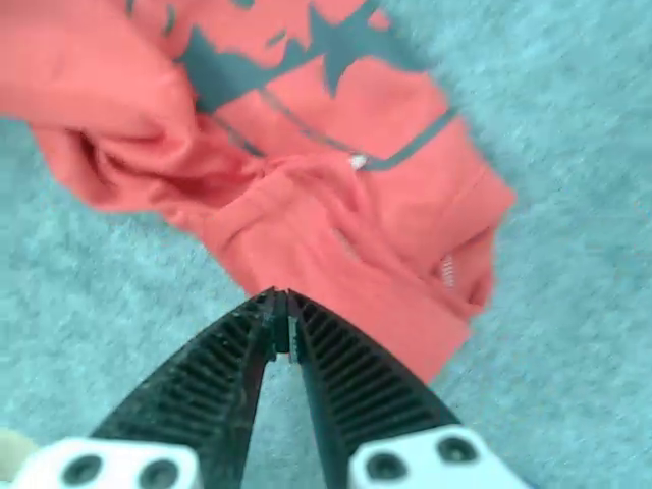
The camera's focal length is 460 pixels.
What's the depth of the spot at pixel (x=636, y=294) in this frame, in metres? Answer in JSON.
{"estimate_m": 0.233}

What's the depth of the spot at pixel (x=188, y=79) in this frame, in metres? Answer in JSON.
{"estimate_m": 0.180}

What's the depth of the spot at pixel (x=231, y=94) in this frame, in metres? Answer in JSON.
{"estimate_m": 0.181}

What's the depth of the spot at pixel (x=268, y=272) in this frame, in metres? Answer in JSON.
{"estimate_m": 0.184}

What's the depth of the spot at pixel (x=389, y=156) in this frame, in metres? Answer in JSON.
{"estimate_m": 0.186}

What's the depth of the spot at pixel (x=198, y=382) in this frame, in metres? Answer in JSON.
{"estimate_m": 0.094}

